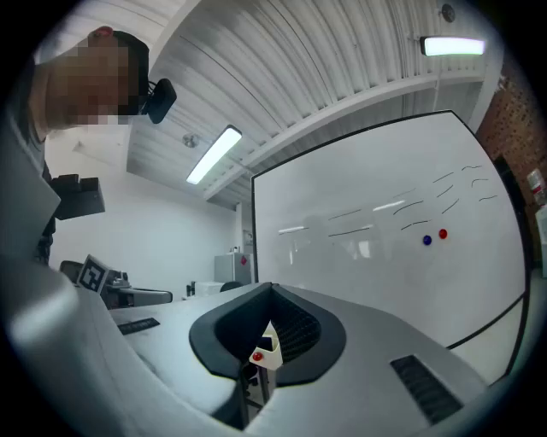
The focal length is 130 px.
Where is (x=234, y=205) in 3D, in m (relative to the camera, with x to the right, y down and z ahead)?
(-1.146, -0.361, 3.631)

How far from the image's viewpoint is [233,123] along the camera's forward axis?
1525 mm

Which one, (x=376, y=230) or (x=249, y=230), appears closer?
(x=376, y=230)

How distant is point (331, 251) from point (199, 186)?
10.081ft

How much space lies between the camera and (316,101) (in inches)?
52.16

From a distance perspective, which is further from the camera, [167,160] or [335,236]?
[167,160]

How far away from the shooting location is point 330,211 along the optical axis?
1.513 feet

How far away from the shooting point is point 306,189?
53.9cm

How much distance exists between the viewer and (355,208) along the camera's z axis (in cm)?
41.5

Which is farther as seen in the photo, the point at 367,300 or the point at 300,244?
the point at 300,244

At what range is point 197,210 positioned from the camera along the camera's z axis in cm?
267.7

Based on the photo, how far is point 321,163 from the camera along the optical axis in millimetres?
533

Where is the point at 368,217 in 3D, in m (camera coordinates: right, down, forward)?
(0.321, -0.002, 0.383)

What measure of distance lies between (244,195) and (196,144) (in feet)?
6.730

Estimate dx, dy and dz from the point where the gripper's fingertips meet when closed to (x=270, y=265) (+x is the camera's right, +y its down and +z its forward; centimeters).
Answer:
(-0.9, 14.7, 42.1)

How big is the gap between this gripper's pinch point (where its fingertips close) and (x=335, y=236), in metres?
0.389

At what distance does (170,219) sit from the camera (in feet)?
7.090

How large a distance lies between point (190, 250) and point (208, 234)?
563mm

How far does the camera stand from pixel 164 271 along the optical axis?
5.956 ft

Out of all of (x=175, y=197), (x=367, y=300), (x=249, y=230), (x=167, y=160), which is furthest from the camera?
(x=249, y=230)

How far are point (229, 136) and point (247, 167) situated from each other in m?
0.805

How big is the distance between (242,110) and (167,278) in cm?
294.8

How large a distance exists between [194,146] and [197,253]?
2.053m

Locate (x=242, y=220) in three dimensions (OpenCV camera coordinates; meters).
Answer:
(-0.844, 0.077, 3.348)

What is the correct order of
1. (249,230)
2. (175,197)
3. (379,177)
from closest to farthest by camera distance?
(379,177) < (175,197) < (249,230)

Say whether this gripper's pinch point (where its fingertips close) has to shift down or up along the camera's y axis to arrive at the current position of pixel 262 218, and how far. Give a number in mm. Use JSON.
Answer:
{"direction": "up", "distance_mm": 51}

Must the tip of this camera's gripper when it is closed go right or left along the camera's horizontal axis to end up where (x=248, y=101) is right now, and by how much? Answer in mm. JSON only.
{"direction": "left", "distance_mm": 318}
